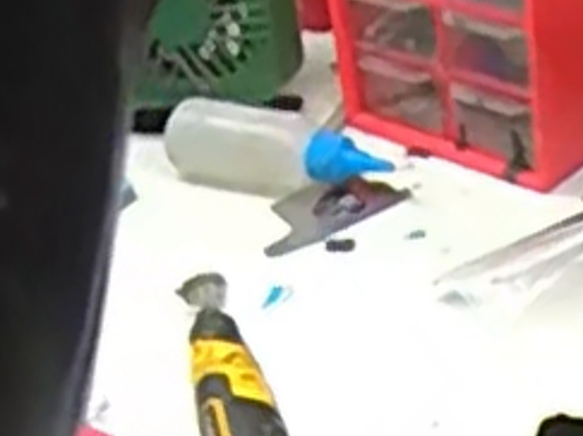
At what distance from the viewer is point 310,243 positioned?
649 mm

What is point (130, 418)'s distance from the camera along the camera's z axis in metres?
0.582

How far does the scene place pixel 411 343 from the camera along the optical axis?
0.569 metres

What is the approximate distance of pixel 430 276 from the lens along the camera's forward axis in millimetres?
618

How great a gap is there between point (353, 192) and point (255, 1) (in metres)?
0.098

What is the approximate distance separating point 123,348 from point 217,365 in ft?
0.158

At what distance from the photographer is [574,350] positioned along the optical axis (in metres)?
0.545

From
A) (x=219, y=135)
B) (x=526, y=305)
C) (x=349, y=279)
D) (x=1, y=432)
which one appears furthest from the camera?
(x=219, y=135)

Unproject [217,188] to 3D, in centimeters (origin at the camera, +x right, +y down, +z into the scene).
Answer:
(-3.4, -1.4, 69.6)

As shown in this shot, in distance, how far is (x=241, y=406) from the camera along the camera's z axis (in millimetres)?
523

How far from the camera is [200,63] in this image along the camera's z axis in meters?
0.734

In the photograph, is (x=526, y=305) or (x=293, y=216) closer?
(x=526, y=305)

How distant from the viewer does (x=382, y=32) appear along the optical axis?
689mm

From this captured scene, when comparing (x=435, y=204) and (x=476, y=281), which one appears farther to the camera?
(x=435, y=204)

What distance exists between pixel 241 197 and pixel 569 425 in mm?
217

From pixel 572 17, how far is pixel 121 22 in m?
0.519

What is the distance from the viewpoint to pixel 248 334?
22.83 inches

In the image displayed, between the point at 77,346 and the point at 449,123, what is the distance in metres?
0.548

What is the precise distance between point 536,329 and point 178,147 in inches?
8.51

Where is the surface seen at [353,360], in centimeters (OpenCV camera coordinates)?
(2.4, 5.4, 56.5)

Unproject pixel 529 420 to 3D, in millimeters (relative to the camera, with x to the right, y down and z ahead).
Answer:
(85, 73, 529)

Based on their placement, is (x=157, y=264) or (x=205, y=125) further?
(x=205, y=125)

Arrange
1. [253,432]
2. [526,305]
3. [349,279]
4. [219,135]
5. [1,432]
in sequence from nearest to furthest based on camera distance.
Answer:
[1,432] → [253,432] → [526,305] → [349,279] → [219,135]
